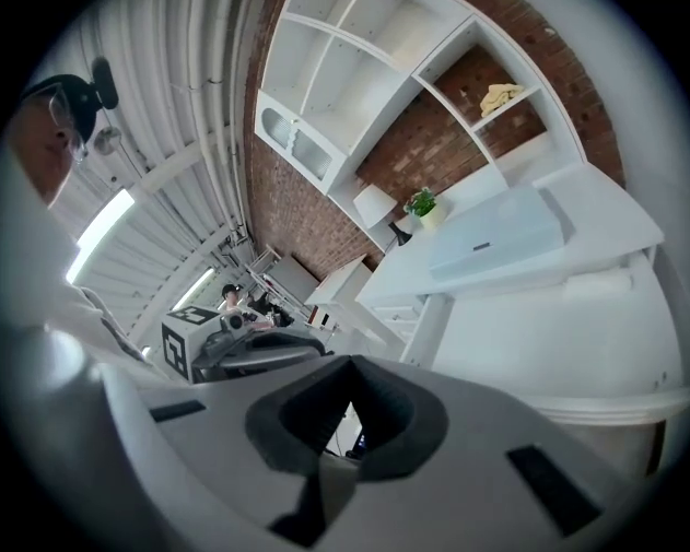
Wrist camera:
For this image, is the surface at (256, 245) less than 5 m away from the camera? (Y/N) Y
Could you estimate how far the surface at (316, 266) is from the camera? 2.53 m
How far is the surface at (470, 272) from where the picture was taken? 0.35 m
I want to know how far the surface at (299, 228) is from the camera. 2.00 m
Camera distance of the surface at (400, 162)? 0.78 m
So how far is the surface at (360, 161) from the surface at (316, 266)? 1.86 m
